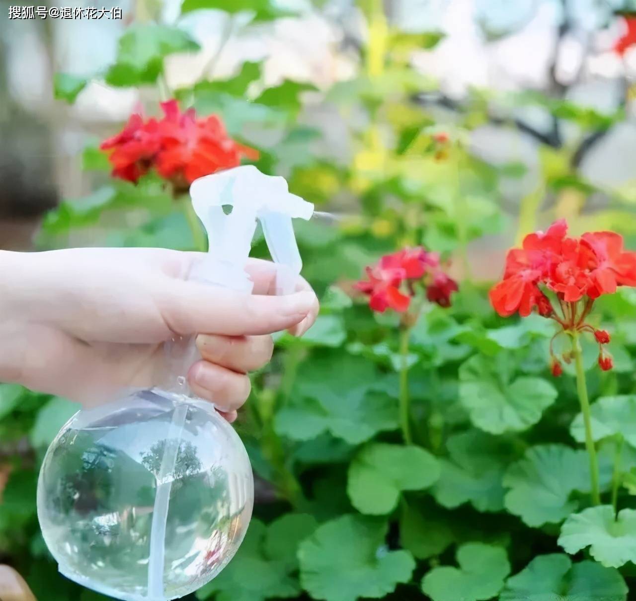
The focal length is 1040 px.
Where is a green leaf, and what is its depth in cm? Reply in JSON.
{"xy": [338, 401], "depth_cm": 69.5}
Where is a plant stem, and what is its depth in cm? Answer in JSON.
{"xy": [586, 417], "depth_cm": 55.3}
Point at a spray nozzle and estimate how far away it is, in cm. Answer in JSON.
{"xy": [238, 224], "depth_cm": 45.7}
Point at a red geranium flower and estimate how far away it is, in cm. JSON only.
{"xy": [174, 147], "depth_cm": 64.7}
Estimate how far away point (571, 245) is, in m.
0.53
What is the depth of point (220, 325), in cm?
46.2
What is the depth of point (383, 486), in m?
0.62
